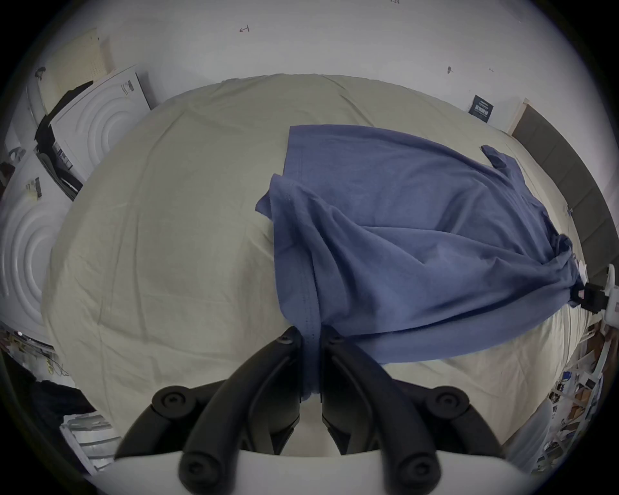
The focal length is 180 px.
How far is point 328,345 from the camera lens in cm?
8.1

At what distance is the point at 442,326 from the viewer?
0.407 feet

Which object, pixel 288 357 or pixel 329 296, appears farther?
pixel 329 296

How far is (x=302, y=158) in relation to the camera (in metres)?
0.223

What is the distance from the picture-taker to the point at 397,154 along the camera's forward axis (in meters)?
0.229

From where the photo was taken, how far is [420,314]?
0.129 m

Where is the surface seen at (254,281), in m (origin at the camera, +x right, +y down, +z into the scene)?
(-0.049, 0.030, 0.155)

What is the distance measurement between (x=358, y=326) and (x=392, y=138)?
0.277 metres

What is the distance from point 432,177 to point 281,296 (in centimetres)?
25.2

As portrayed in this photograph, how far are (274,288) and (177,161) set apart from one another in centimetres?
28.1

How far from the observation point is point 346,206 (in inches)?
7.17

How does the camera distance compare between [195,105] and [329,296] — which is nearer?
[329,296]

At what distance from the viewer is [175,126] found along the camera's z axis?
30.9 centimetres

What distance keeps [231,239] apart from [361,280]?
12.8 cm

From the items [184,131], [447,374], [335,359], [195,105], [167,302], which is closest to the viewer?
[335,359]

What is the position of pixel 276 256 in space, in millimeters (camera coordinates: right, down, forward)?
(-27, 6, 149)

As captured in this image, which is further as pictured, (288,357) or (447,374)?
(447,374)

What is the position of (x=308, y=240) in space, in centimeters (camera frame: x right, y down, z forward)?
(-0.1, -0.6, 14.6)

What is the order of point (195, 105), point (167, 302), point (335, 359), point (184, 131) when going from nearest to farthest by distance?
point (335, 359), point (167, 302), point (184, 131), point (195, 105)

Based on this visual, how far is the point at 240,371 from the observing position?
0.199 feet

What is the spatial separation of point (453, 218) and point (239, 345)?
270 mm

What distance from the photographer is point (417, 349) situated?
0.383 ft
